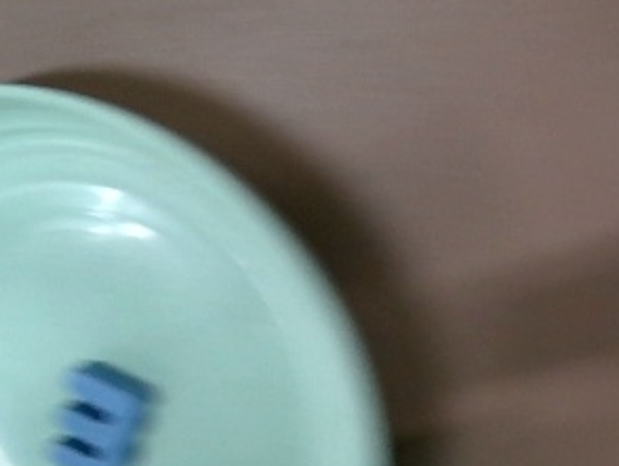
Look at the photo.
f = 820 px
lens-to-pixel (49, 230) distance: 26 centimeters
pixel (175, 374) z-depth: 26 centimeters
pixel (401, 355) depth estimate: 23 centimeters
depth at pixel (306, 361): 23 centimeters
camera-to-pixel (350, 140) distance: 22 centimeters
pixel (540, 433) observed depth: 23 centimeters
